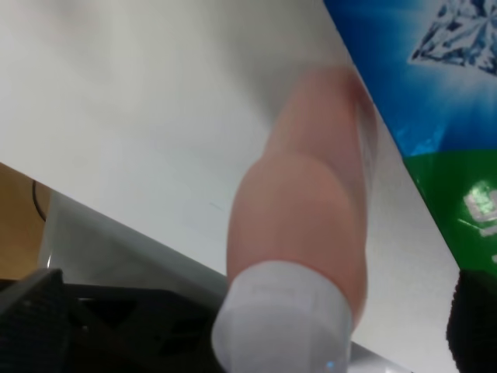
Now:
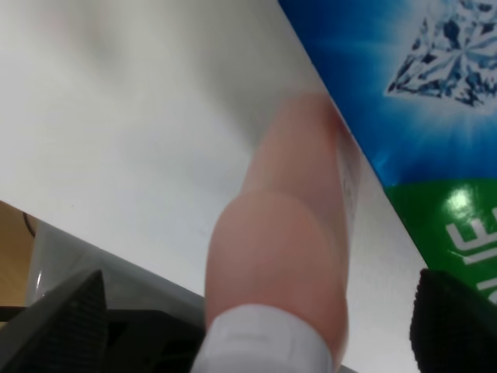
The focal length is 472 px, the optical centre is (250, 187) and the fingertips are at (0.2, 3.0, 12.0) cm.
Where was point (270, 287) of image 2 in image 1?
[292, 244]
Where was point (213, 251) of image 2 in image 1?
[236, 209]
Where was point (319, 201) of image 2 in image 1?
[340, 165]
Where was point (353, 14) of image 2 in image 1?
out of view
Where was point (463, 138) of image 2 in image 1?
[486, 109]
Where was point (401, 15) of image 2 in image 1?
out of view
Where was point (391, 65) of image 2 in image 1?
[417, 32]
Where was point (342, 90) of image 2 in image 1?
[366, 57]
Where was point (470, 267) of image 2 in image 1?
[486, 240]
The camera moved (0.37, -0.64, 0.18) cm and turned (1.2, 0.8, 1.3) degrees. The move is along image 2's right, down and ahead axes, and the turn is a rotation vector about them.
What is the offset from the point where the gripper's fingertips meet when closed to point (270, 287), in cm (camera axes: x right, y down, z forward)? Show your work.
In image 1: (292, 244)
Lens distortion: small
With the camera's turn undone = (292, 244) rotated by (-1.2, -0.8, -1.3) degrees = (287, 253)
Parallax in y = 253 - 287 = -34 px
Pixels from centre = 253 - 187 = 66 px
Depth = (focal length · move down - pixels from centre · move ahead) / parallax = (472 · (-0.64) - 66 · 0.18) / (-34) = (-302.08 - 11.88) / (-34) = -313.96 / (-34) = 9.2 cm
Right of the camera = (x - centre x) · depth / focal length = (270 - 250) · 9.2 / 472 = 0.4 cm
Down from the camera = (y - centre y) · depth / focal length = (287 - 187) · 9.2 / 472 = 1.9 cm
From the fingertips = (right, down, depth) - fingertips = (0.4, 1.9, 9.2) - (0.2, 3.0, 12.0) = (0.2, -1.1, -2.8) cm
Is that point where the fingertips would close? no
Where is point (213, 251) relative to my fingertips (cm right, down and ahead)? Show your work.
In image 1: (236, 209)
Lens distortion: small
With the camera's turn undone = (236, 209) rotated by (-1.2, -0.8, -1.3) degrees = (230, 219)
Parallax in y = 219 - 251 = -32 px
Pixels from centre = 219 - 187 = 32 px
Depth = (focal length · move down - pixels from centre · move ahead) / parallax = (472 · (-0.64) - 32 · 0.18) / (-32) = (-302.08 - 5.76) / (-32) = -307.84 / (-32) = 9.6 cm
Right of the camera = (x - centre x) · depth / focal length = (213 - 250) · 9.6 / 472 = -0.8 cm
Down from the camera = (y - centre y) · depth / focal length = (251 - 187) · 9.6 / 472 = 1.3 cm
From the fingertips = (right, down, depth) - fingertips = (-0.8, 1.3, 9.6) - (0.2, 3.0, 12.0) = (-1.0, -1.7, -2.4) cm
Is that point where the fingertips would close? no
